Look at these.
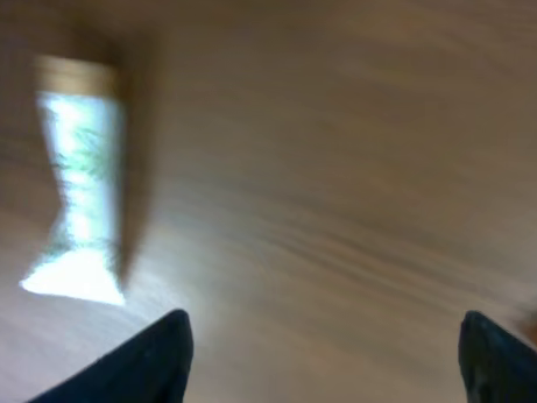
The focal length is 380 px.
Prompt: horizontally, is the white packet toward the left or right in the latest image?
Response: left

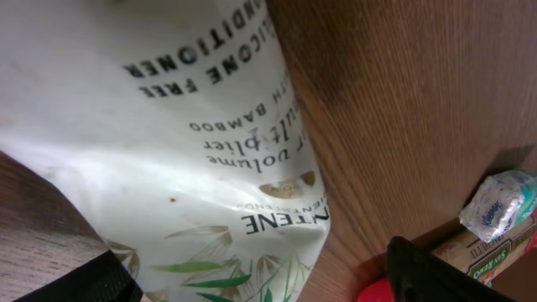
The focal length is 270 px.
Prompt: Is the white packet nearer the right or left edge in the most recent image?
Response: right

